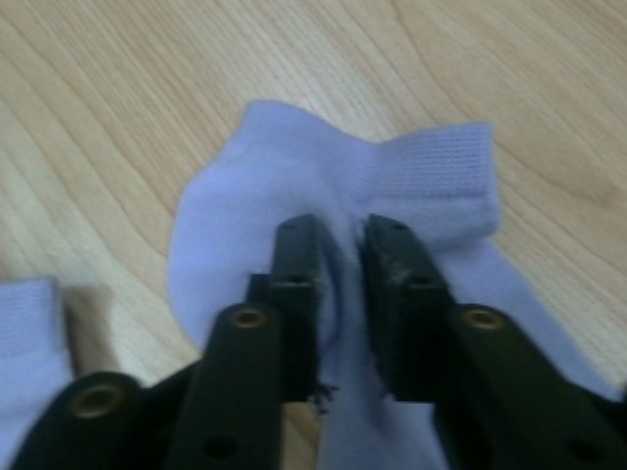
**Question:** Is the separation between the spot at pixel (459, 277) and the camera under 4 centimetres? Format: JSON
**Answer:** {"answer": false}

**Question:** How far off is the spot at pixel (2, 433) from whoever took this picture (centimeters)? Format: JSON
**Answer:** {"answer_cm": 9.4}

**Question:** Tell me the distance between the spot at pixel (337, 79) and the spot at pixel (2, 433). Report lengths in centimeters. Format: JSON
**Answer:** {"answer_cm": 12.6}

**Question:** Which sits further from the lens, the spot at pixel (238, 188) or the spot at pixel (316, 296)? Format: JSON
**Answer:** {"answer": "spot at pixel (238, 188)"}

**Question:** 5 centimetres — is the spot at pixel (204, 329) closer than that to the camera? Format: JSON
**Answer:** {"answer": false}

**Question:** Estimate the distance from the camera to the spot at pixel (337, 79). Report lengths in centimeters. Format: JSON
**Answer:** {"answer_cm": 12.8}

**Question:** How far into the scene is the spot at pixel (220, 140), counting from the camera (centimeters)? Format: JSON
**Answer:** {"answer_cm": 12.1}

